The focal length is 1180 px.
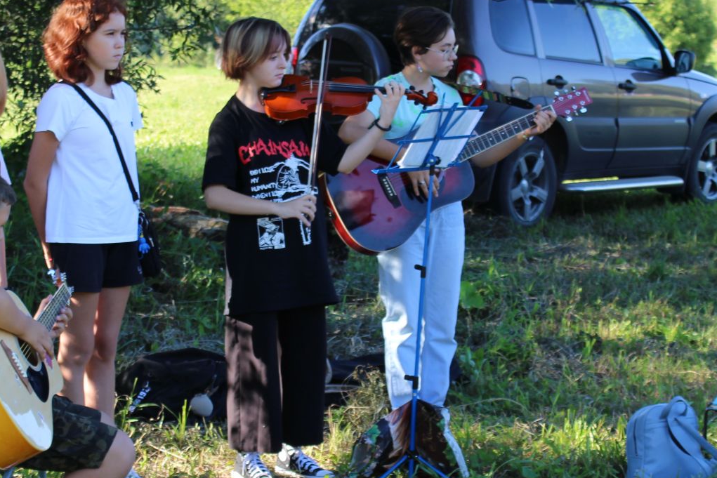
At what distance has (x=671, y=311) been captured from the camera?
6.92m

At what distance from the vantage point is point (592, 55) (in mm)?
9545

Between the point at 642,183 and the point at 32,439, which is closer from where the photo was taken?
the point at 32,439

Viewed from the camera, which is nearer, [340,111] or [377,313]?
[340,111]

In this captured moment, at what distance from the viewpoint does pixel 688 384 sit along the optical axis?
5.64 m

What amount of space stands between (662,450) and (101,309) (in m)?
2.15

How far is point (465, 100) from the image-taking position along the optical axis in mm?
4609

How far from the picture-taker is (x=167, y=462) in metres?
4.61

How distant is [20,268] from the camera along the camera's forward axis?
6.55 m

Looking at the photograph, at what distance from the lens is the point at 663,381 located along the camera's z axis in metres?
5.68

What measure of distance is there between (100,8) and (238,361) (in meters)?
1.35

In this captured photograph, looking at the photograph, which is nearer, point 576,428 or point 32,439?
point 32,439

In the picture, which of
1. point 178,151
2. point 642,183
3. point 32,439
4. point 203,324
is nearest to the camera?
point 32,439

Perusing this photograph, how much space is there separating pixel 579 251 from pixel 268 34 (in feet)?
15.3

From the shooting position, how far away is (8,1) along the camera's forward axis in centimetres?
566

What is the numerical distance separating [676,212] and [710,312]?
295 cm

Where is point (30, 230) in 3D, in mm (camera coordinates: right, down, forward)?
(-1935, -49, 6913)

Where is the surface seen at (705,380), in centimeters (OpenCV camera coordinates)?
(168, 69, 571)

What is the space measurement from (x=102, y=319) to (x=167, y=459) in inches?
26.7

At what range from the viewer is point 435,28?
451cm

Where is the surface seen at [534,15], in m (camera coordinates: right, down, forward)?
(1.33, -1.69, 8.99)

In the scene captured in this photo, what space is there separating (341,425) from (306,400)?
0.70 meters

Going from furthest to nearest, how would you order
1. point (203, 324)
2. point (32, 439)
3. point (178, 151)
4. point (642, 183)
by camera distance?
1. point (178, 151)
2. point (642, 183)
3. point (203, 324)
4. point (32, 439)
